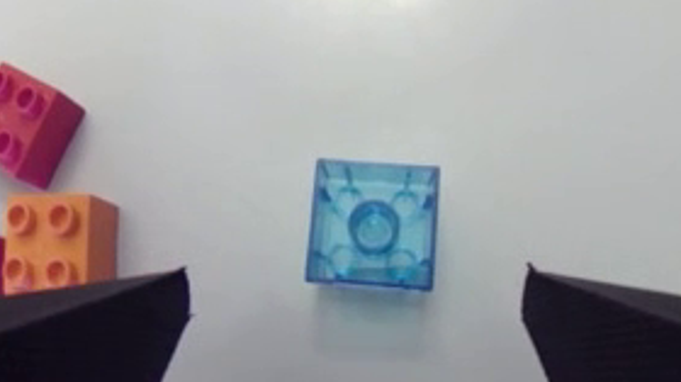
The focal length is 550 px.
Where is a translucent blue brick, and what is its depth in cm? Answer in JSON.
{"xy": [373, 198], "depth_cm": 14.0}
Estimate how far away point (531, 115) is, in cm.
16.5
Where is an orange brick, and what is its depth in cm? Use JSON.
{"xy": [62, 227], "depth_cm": 14.3}
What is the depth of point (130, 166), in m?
0.168
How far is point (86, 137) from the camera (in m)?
0.171
